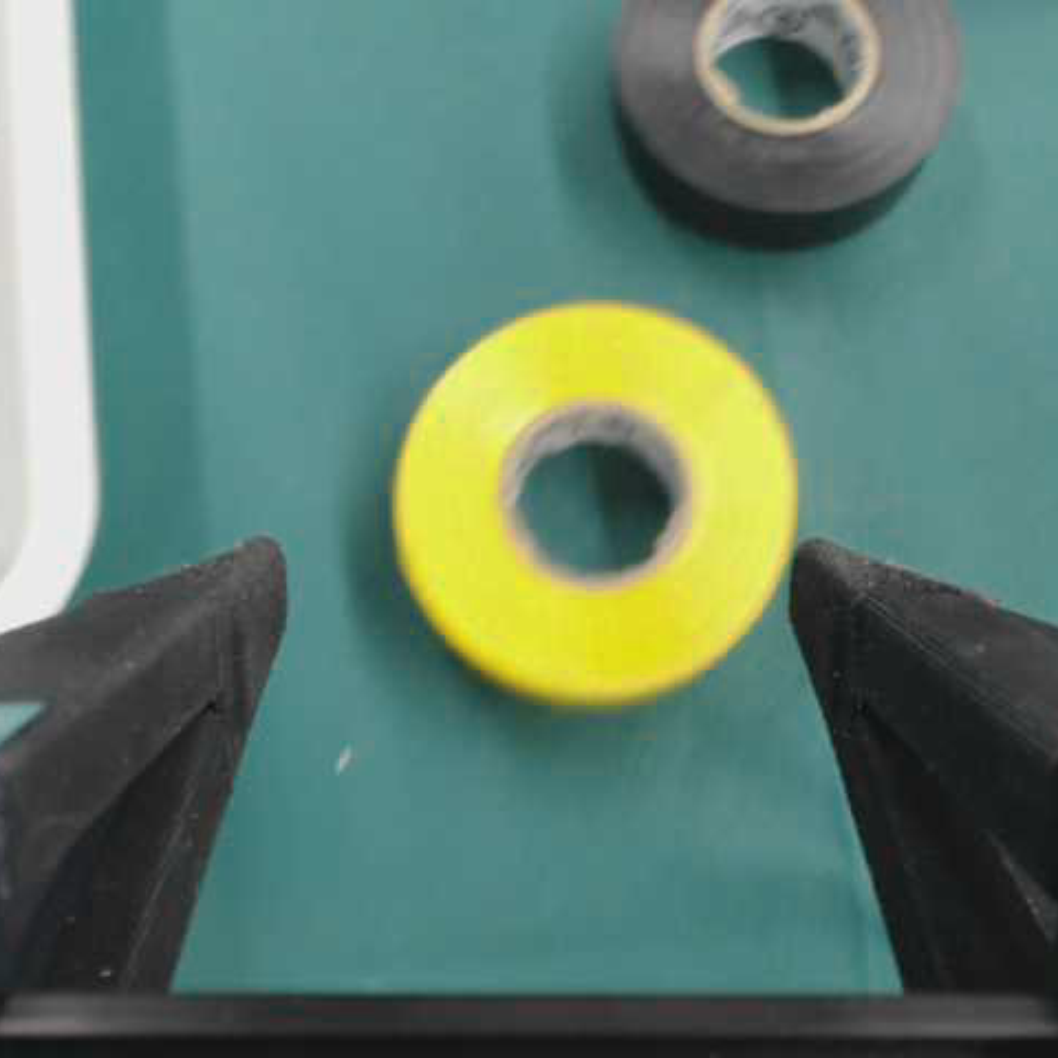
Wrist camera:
**Question:** If I'm looking through this camera, how far away is the yellow roll at column 640, row 380?
**Answer:** 26.6 centimetres

**Question:** The yellow roll at column 640, row 380 less wide than 3.3 centimetres?
**Answer:** No

**Question:** what depth is the black tape roll at column 743, row 175 at
**Answer:** 27.7 centimetres

